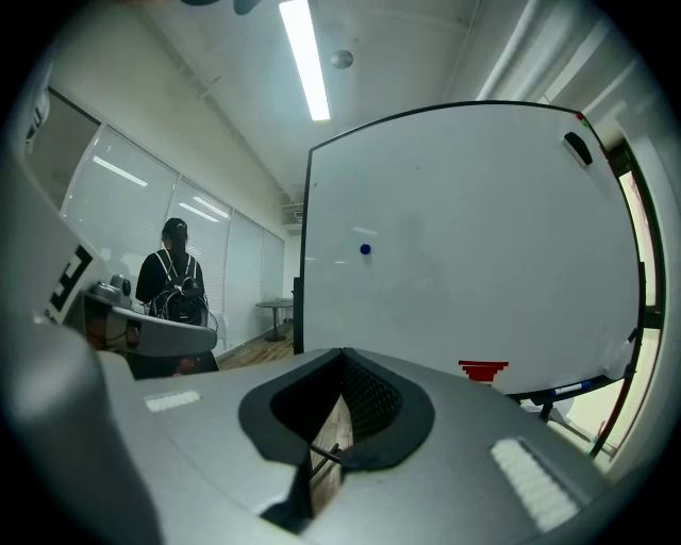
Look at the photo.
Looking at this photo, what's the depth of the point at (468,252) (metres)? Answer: 0.32 metres
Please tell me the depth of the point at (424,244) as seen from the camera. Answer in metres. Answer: 0.38 metres
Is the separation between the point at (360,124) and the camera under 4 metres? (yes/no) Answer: yes
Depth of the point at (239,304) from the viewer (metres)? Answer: 2.67 metres
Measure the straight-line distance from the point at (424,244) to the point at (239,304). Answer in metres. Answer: 3.23 metres
